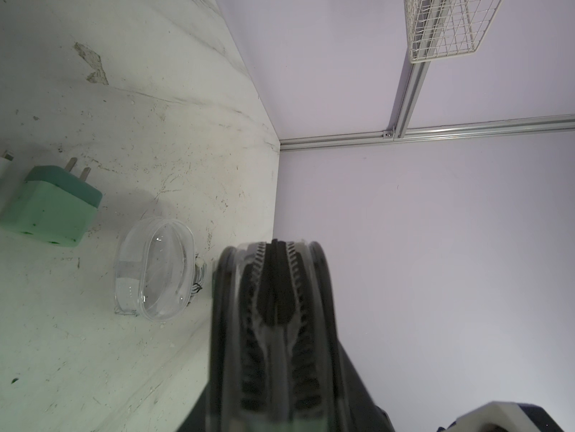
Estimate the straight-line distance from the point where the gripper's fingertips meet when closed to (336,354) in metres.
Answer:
0.037

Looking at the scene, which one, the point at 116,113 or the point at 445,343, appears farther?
the point at 445,343

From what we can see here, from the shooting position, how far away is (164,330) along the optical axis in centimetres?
30.9

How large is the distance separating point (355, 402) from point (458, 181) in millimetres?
830

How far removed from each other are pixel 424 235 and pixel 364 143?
33.1 cm

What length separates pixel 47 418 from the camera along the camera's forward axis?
18.8cm

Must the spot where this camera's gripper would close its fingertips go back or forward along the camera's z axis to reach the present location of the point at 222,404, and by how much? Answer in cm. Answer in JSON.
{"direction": "back", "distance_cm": 3.7}

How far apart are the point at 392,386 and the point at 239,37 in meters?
0.878

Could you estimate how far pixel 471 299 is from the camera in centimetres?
64.7

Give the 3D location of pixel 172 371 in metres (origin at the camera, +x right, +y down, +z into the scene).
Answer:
(-0.152, 0.192, 0.323)

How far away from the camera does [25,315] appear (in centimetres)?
17.5

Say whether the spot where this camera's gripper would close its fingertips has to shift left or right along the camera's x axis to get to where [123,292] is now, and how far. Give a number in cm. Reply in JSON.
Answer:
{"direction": "left", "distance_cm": 15.9}

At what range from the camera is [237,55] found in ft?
1.675

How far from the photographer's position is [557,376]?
1.873 feet

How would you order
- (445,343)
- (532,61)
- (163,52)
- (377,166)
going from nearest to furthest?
(163,52) → (532,61) → (445,343) → (377,166)

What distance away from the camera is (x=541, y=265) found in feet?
2.054

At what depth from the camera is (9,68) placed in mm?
165

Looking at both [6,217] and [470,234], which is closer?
[6,217]

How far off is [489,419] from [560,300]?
0.748 meters

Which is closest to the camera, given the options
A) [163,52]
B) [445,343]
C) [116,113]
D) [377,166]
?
[116,113]

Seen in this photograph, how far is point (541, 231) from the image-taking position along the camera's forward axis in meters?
0.642

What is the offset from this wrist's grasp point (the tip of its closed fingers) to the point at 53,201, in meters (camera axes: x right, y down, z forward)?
(-0.163, -0.059, 0.073)

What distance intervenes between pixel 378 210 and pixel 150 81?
66.2 cm

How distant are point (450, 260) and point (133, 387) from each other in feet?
2.459

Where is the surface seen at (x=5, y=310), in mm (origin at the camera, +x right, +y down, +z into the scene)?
(-192, 60, 165)

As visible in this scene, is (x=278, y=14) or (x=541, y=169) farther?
(x=541, y=169)

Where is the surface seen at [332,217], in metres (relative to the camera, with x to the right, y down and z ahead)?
(0.146, 0.006, 0.786)
